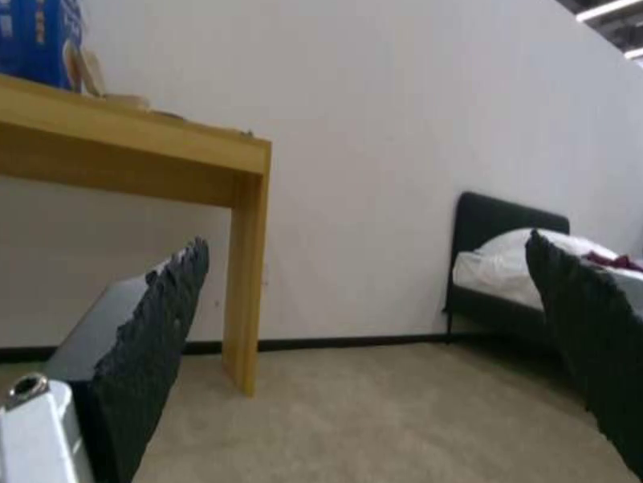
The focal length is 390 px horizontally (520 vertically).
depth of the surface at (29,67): 122.7 cm
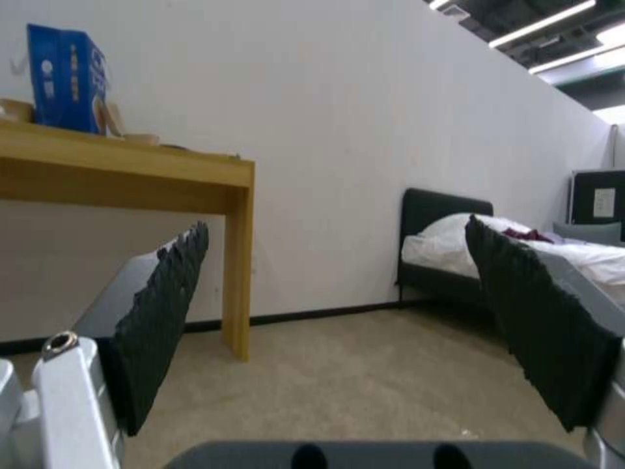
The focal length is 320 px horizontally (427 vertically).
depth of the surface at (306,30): 217.8 cm
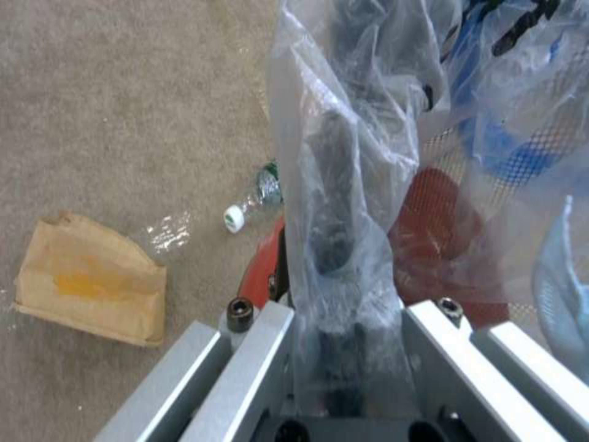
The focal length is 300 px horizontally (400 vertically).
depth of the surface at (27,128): 43.8 cm
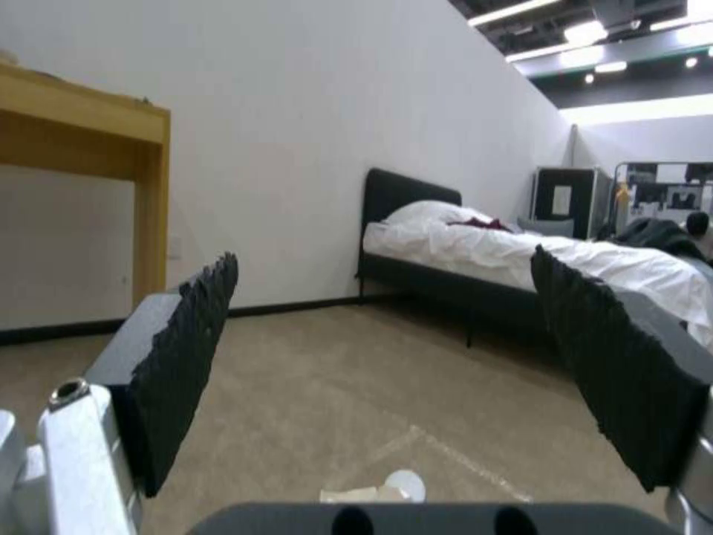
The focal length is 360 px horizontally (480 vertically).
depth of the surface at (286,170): 228.5 cm
